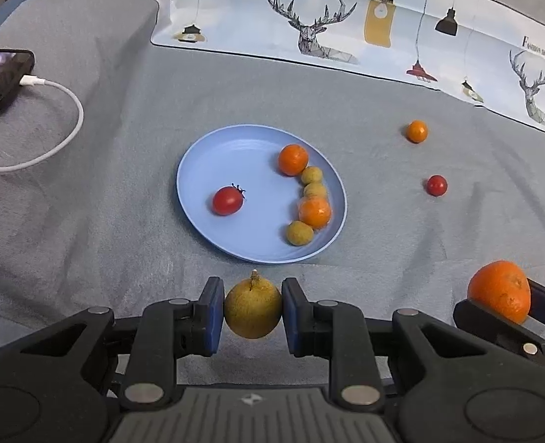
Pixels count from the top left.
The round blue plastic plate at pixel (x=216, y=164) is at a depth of 17.0 in.
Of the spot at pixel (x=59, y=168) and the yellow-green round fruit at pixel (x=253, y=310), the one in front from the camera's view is the yellow-green round fruit at pixel (x=253, y=310).
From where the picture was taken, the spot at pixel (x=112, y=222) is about 14.3 in away.
